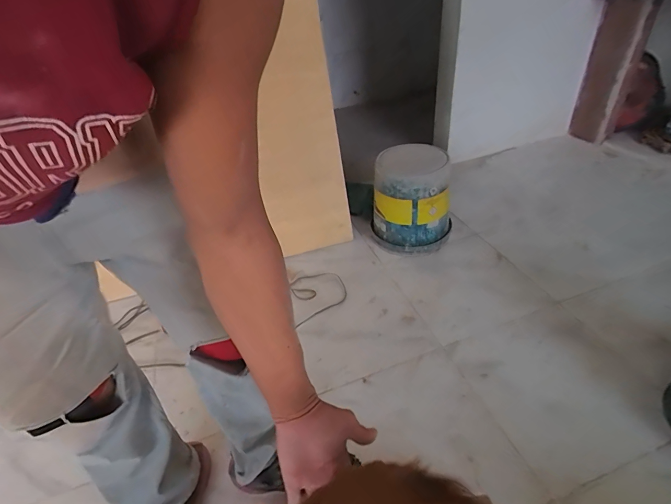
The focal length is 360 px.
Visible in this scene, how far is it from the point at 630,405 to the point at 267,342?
1003 millimetres

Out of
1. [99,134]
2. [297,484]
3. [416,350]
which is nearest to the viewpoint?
[99,134]

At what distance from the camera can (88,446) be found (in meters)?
0.596

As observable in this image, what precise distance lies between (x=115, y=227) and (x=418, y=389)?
0.826 metres

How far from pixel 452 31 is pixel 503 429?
2031 mm

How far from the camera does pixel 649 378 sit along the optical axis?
3.025 ft

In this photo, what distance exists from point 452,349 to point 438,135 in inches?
70.76

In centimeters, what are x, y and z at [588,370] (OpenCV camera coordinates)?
(71.1, 33.4, 100.2)

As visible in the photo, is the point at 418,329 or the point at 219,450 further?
the point at 418,329

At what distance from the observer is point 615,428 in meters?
0.859

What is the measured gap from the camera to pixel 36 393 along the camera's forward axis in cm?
48.2

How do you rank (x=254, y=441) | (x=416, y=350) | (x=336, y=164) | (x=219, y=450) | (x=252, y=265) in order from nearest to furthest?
(x=252, y=265) < (x=254, y=441) < (x=219, y=450) < (x=416, y=350) < (x=336, y=164)

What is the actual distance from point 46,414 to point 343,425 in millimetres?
428

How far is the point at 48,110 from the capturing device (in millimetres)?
164

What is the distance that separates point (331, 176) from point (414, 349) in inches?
29.27

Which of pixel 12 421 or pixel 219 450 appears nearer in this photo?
pixel 12 421

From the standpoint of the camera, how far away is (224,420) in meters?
0.663

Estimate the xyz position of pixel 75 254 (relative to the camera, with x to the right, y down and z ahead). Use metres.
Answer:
(-0.303, 0.003, 0.415)

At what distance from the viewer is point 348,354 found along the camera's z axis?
106.7 cm

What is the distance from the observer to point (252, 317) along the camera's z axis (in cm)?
38.5

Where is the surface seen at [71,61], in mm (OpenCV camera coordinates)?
(-111, -80, 150)

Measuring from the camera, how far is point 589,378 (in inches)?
38.78

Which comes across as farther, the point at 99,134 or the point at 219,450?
the point at 219,450
